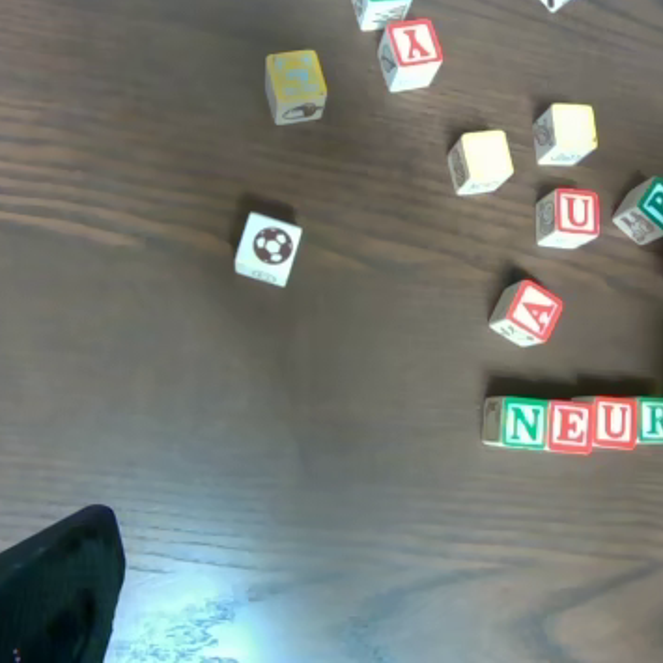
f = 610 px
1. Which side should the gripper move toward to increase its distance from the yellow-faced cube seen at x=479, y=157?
left
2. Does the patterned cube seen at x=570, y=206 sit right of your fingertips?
yes
